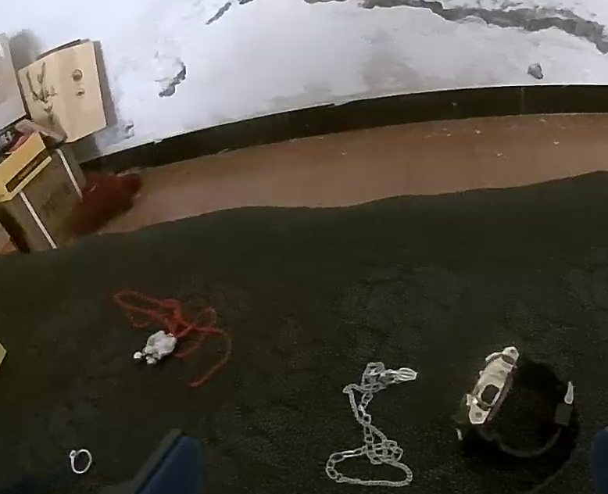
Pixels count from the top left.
the surface at column 384, row 375 ↔ the surface at column 557, row 1 distance (centimetres):
143.6
camera range to the surface at column 337, row 342 (centimetres):
32.5
farther object (the surface at column 384, row 375 | the surface at column 97, row 152):
surface at column 97, row 152
front-most of the surface at column 531, row 396, the surface at column 442, row 8:
surface at column 531, row 396
range to the surface at column 560, row 219 (centimetres):
36.5
distance from camera to the surface at column 557, row 1 (centimetres):
119.9
measured distance the surface at column 531, row 396 to the surface at column 442, row 8 (centimetres):
138.7
3D distance between the surface at column 560, row 219 and the surface at column 97, row 152 (centimetres):
187.8
